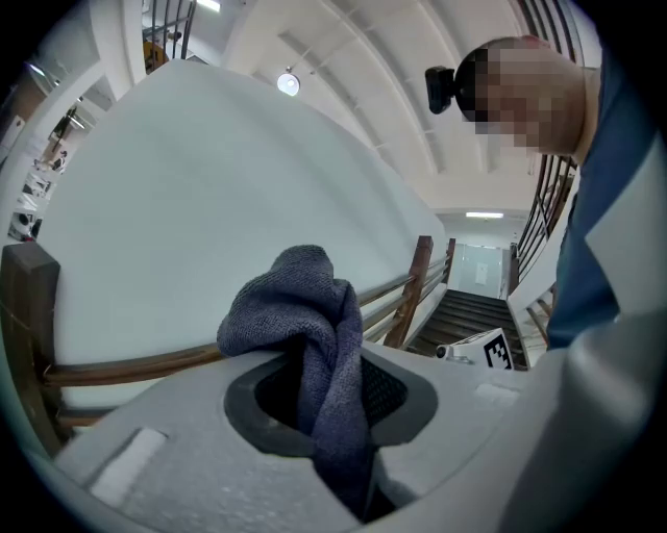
<question>Need depth of the spot at pixel column 384, row 192 from the camera.</question>
<answer>About 1034 millimeters.</answer>
<question>What's the depth of the spot at pixel column 335, row 145 in this frame?</question>
<answer>About 686 millimeters.</answer>
<question>What's the depth to the grey-purple cloth at column 300, row 307?</question>
<answer>About 89 millimeters.</answer>
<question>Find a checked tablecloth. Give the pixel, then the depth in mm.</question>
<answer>No checked tablecloth visible.</answer>
